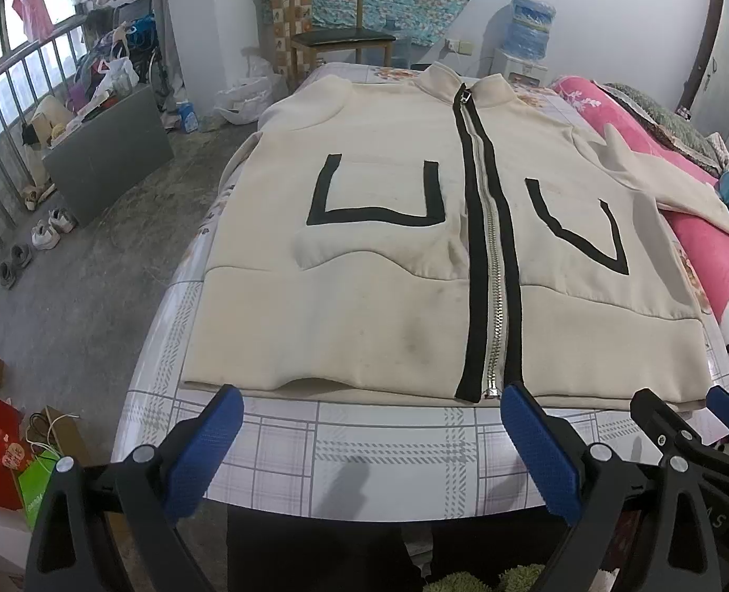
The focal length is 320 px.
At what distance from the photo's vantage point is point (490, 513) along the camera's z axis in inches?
5.54

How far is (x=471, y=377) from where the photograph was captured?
187 millimetres

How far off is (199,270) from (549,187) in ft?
1.164

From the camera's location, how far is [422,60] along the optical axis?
1.578 m

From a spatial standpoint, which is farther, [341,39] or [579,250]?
[341,39]

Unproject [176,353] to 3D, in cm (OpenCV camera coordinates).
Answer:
(-13.3, 4.0, 19.8)

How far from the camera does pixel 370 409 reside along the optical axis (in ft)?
0.589

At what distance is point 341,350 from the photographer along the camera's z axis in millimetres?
199

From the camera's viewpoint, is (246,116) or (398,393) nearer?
(398,393)

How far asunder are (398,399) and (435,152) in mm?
263

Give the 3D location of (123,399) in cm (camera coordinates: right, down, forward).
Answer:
(-62.8, 26.6, 63.2)

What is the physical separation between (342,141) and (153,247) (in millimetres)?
912

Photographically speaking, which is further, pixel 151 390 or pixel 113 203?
pixel 113 203

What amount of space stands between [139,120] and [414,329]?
1.448 metres

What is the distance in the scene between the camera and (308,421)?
0.174 m

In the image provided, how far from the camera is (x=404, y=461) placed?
0.160 metres

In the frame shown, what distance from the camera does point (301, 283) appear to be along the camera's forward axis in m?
0.229

